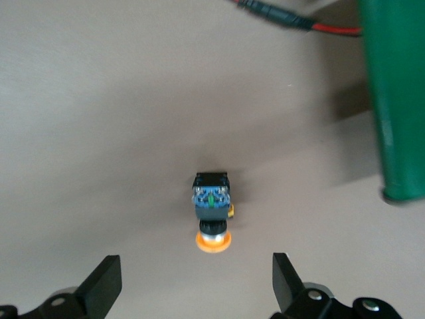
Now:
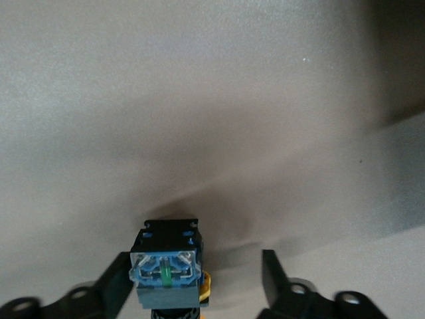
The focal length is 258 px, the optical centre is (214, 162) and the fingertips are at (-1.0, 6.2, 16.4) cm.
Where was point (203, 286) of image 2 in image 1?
[229, 209]
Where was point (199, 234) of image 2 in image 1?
[228, 180]
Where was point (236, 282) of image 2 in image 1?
[247, 212]
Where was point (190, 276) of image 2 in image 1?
[224, 202]
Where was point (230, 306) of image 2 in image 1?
[243, 225]
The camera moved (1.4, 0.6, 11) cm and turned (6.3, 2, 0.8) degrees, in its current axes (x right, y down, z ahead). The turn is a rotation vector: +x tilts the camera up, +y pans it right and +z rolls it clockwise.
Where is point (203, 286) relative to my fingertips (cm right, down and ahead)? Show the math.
Same point in image 1: (229, 209)
Lens distortion: small
Without the rotation = (229, 209) rotated by (-6.3, -2, -0.8) degrees = (221, 239)
Shift in y = 239 - 286 = -47 px
Pixels from centre = 239 - 162 = 77 px
Depth = (focal length × move down - pixels from centre × move ahead) / shift = (258 × 0.6 - 77 × 11) / (-47) = (154.8 - 847) / (-47) = -692.2 / (-47) = 14.7 cm
Right of the camera = (x - centre x) × depth / focal length = (203 - 214) × 14.7 / 258 = -0.6 cm
Down from the camera = (y - centre y) × depth / focal length = (286 - 162) × 14.7 / 258 = 7.1 cm
Offset = (right, down, depth) - fingertips = (-0.6, 7.1, 14.7) - (-1.0, 6.2, 16.4) = (0.4, 0.9, -1.7) cm
Between the fingers? yes
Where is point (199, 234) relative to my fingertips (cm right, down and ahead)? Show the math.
Same point in image 1: (228, 180)
Lens distortion: small
Without the rotation = (228, 180) rotated by (-6.3, -2, -0.8) degrees = (220, 209)
Shift in y = 209 - 234 = -25 px
Pixels from centre = 209 - 162 = 47 px
Depth = (focal length × move down - pixels from centre × move ahead) / shift = (258 × 0.6 - 47 × 11) / (-25) = (154.8 - 517) / (-25) = -362.2 / (-25) = 14.5 cm
Right of the camera = (x - centre x) × depth / focal length = (199 - 214) × 14.5 / 258 = -0.8 cm
Down from the camera = (y - centre y) × depth / focal length = (234 - 162) × 14.5 / 258 = 4.0 cm
Offset = (right, down, depth) - fingertips = (-0.8, 4.0, 14.5) - (-1.0, 6.2, 16.4) = (0.2, -2.2, -1.9) cm
Between the fingers? no
